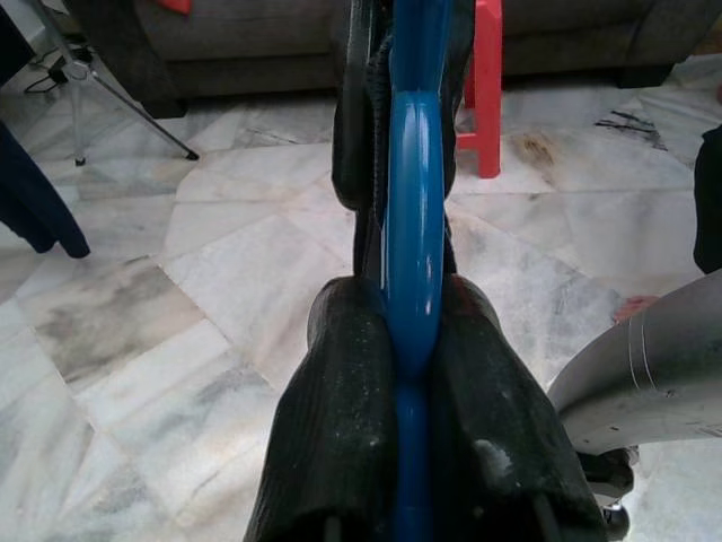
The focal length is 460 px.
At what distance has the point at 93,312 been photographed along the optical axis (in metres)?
1.066

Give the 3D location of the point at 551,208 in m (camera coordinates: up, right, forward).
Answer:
(0.149, 0.454, 1.101)

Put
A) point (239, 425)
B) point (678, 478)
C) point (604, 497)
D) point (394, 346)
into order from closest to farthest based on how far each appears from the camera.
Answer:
point (394, 346) < point (604, 497) < point (678, 478) < point (239, 425)

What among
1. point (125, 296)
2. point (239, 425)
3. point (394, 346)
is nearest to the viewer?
point (394, 346)

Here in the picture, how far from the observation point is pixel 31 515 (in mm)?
803

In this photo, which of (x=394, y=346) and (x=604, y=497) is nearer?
(x=394, y=346)

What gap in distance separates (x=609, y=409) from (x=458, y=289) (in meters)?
0.318

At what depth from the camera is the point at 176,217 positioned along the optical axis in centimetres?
123.9

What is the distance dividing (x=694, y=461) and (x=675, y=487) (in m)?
0.058

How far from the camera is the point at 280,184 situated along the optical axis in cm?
127.9

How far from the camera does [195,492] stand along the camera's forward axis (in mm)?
796

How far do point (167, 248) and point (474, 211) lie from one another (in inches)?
31.06

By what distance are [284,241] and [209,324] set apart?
0.278 m

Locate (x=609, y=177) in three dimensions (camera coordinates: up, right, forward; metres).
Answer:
(0.232, 0.620, 1.141)

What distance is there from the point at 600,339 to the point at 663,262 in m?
0.759

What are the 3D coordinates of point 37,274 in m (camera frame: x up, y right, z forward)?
(-0.014, -0.847, 1.161)

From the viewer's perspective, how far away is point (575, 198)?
1112mm

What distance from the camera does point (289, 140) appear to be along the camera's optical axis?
1407 mm

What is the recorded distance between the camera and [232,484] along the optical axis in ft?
2.617

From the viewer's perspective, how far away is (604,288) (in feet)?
3.096

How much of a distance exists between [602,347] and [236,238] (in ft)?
3.204

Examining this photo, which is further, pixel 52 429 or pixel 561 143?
pixel 561 143

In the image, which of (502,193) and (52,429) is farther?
(502,193)
